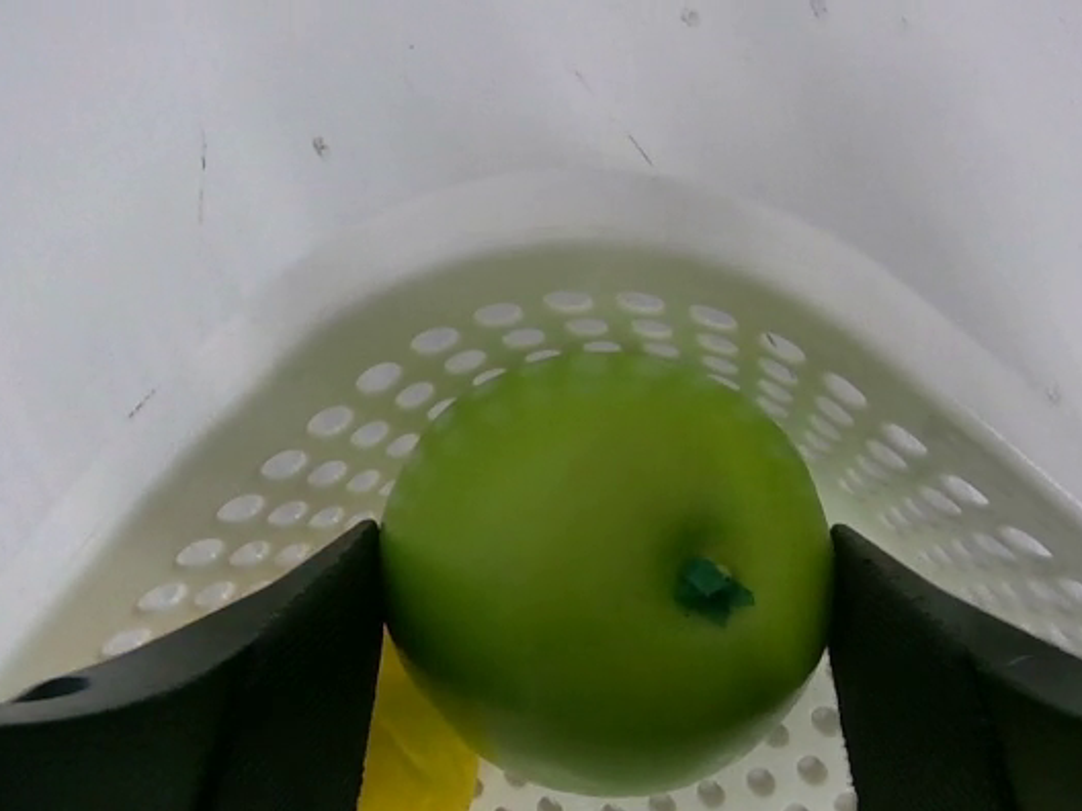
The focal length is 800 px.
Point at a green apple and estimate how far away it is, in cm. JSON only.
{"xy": [560, 513], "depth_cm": 11.1}
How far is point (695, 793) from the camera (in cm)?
19.0
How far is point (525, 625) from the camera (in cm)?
11.2
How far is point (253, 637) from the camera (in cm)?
8.8
